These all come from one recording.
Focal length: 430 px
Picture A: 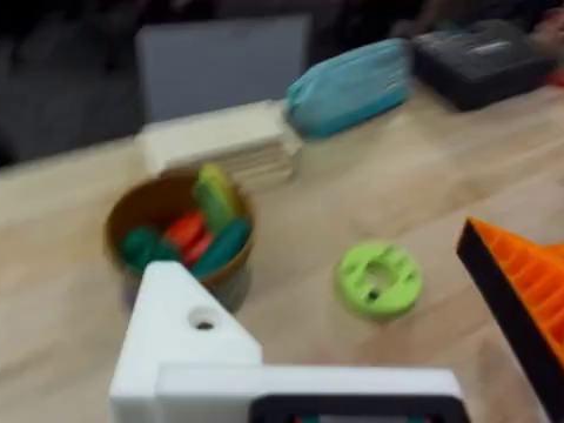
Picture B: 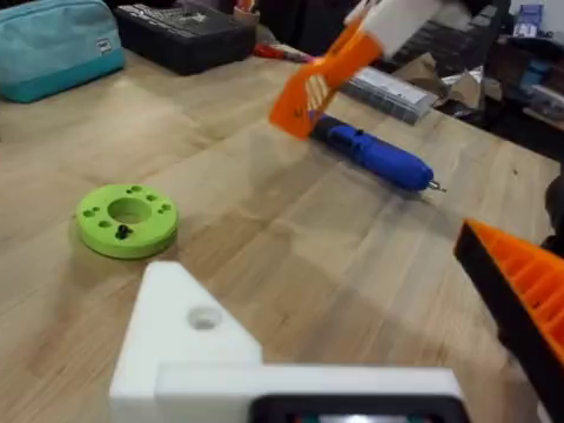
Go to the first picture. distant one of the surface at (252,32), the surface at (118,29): the surface at (118,29)
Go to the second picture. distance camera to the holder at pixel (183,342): 9.8 cm
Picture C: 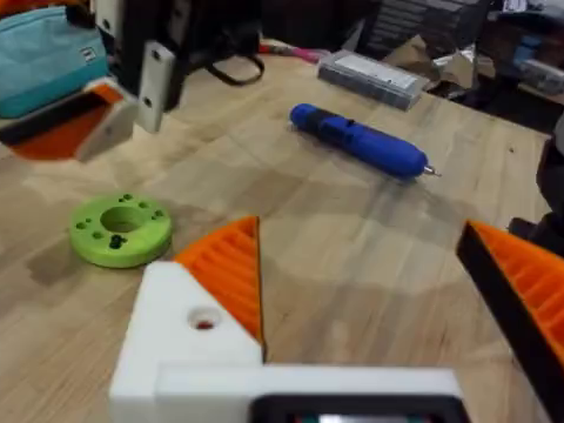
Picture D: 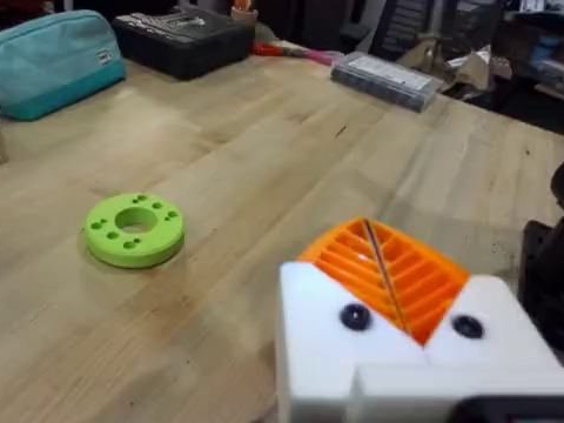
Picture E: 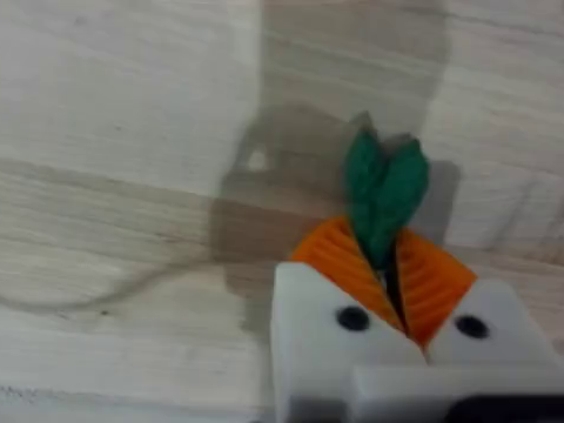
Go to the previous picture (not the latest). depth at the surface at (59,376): 27.8 cm
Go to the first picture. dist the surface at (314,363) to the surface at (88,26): 292.1 cm
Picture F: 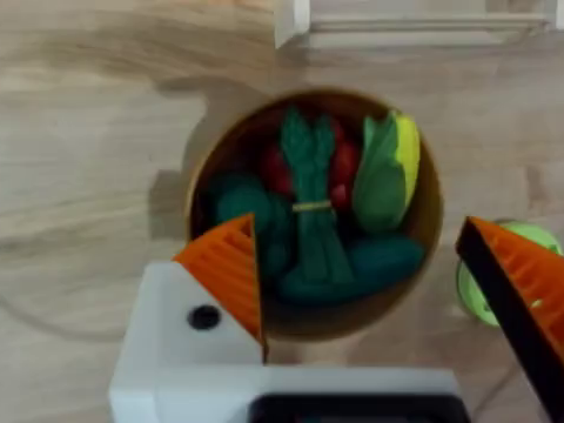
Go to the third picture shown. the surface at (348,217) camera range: 49.5 cm
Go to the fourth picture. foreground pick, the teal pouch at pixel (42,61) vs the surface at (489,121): the teal pouch at pixel (42,61)
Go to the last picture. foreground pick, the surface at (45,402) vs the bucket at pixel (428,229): the bucket at pixel (428,229)
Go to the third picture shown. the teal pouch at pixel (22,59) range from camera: 51.2 cm
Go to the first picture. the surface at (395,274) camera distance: 47.5 cm
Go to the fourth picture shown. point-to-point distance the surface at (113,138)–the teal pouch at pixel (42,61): 13.0 cm
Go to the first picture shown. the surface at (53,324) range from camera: 41.2 cm
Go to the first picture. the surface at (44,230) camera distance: 49.0 cm
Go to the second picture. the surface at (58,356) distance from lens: 27.8 cm
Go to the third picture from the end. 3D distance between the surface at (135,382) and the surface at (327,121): 51.2 cm
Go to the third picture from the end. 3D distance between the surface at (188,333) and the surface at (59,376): 9.2 cm
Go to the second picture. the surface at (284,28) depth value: 173.3 cm
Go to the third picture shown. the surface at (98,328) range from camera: 31.0 cm
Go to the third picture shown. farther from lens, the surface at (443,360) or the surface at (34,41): the surface at (34,41)
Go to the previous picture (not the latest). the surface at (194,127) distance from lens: 16.5 cm
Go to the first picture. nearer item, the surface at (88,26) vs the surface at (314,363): the surface at (314,363)
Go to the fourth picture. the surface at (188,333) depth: 32.6 cm
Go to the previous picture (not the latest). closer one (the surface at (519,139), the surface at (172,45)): the surface at (172,45)
